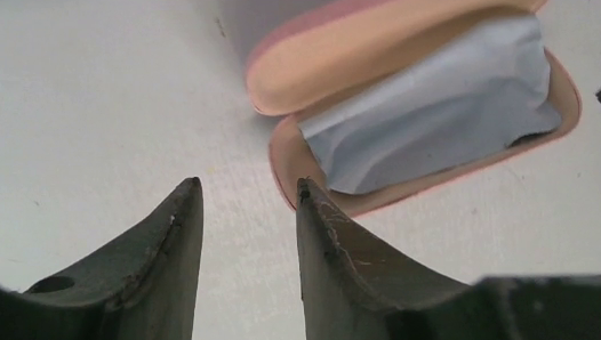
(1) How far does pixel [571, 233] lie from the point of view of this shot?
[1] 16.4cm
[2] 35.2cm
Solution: [2]
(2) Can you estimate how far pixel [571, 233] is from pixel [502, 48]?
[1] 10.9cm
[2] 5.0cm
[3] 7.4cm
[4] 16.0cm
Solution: [4]
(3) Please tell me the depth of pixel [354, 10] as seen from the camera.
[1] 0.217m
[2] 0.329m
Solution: [1]
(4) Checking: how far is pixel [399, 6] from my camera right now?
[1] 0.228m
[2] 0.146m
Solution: [1]
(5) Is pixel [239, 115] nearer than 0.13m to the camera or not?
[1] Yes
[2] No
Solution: [2]
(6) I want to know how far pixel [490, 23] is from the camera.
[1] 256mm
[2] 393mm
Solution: [1]
